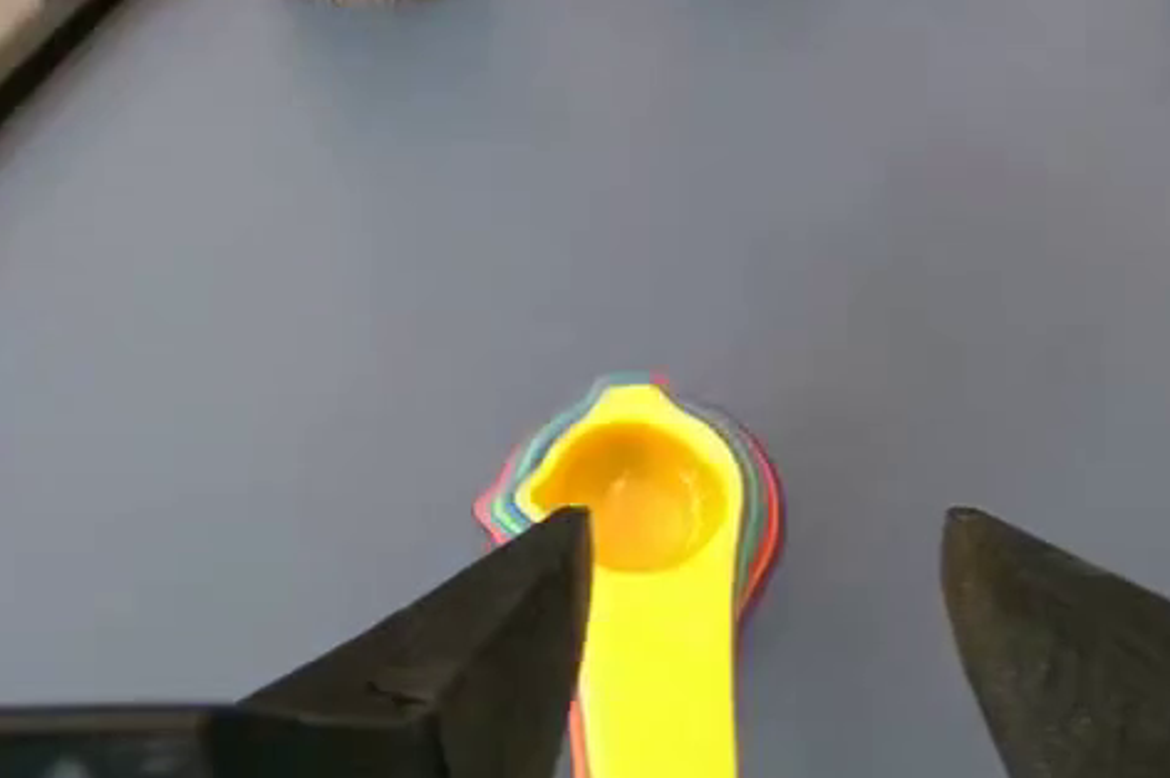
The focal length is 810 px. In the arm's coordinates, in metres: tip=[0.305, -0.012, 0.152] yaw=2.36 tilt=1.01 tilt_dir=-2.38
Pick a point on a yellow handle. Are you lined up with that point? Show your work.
Yellow handle: at (653, 694)
Spot straight below the gripper: (718, 749)
Gap right in the picture ~ -0.016 m
Gap up in the picture ~ 0.012 m
Picture right, in the arm's axes = (cos(yaw), sin(yaw)) = (cos(2.36), sin(2.36)) = (-0.710, 0.704)
Picture up, in the arm's axes = (-sin(yaw), cos(yaw)) = (-0.704, -0.710)
Move = gap right * picture right + gap up * picture up = -0.016 * (-0.710, 0.704) + 0.012 * (-0.704, -0.710) = (0.003, -0.020) m
Goal = tip + move = (0.305, -0.012) + (0.003, -0.020) = (0.308, -0.032) m
Length of the move = sqrt(0.003**2 + (-0.020)**2) = 0.02022 m
Lined up (within 0.02 m)? 0.02022 >= 0.02, so no
